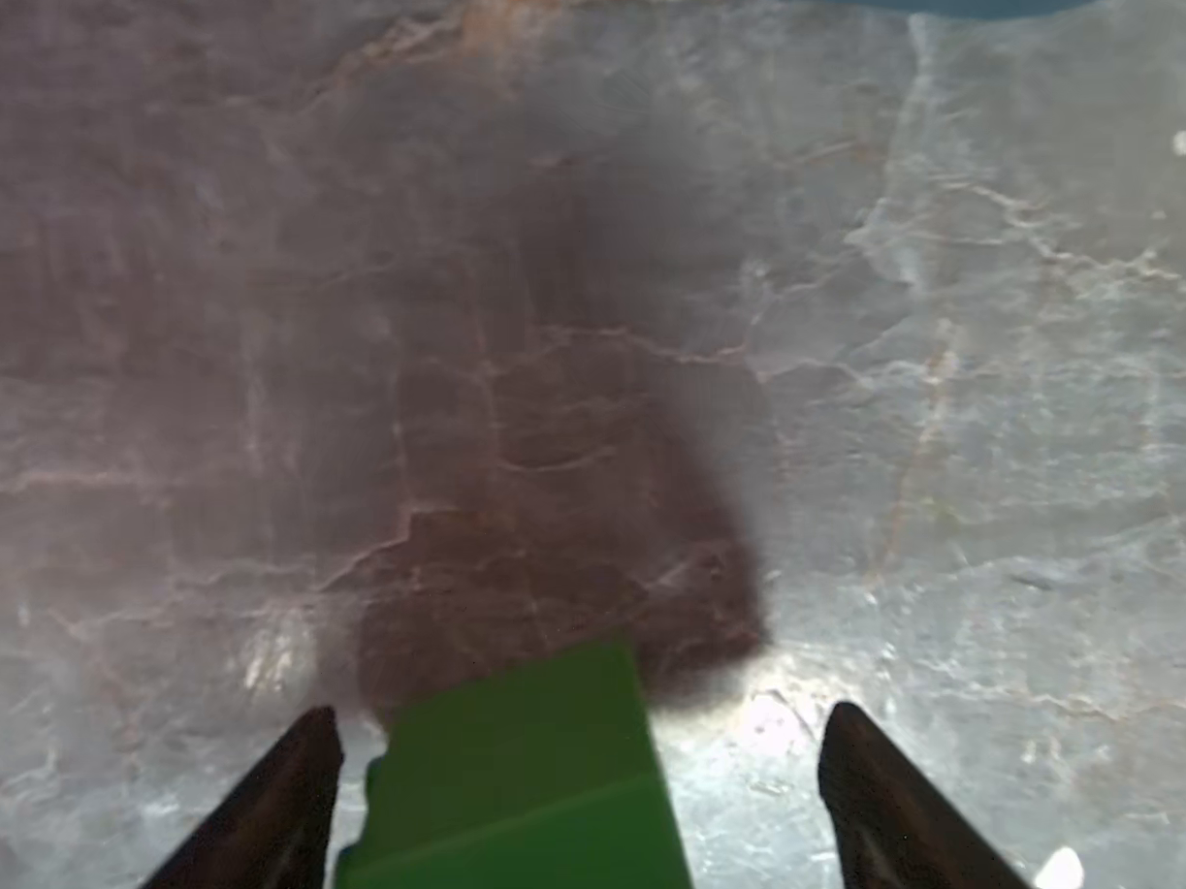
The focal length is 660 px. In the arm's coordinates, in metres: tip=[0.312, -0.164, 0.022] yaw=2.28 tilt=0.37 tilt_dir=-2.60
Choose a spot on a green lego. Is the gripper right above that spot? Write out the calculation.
Green lego: at (522, 809)
Going straight down, the gripper lands at: (574, 748)
Offset right in the picture ≈ -0.007 m
Offset up in the picture ≈ 0.006 m, after correcting for the viewing angle (in raw pixels, the point is below the landing spot)
Picture right, in the arm's axes = (cos(yaw), sin(yaw)) = (cos(2.28), sin(2.28)) = (-0.651, 0.759)
Picture up, in the arm's axes = (-sin(yaw), cos(yaw)) = (-0.759, -0.651)
Move = offset right · picture right + offset up · picture up = -0.007 · (-0.651, 0.759) + 0.006 · (-0.759, -0.651) = (0.000, -0.009) m
Target = tip + move = (0.312, -0.164) + (0.000, -0.009) = (0.312, -0.173) m
Length of the move = √(0.000² + (-0.009)²) = 0.009 m
Lined up (within 0.02 m)? 0.009 < 0.02, so yes
